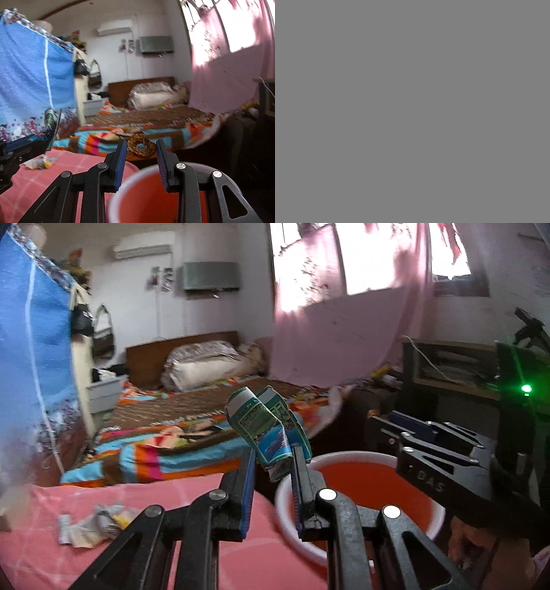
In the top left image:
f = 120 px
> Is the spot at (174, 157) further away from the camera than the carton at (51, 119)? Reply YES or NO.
NO
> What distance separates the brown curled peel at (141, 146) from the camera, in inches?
4.6 inches
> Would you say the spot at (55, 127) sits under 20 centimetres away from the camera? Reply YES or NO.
YES
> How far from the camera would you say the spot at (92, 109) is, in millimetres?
2174 millimetres
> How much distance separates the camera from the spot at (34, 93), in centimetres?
87.1 centimetres
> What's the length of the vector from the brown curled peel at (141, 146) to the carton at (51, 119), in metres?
0.114 metres
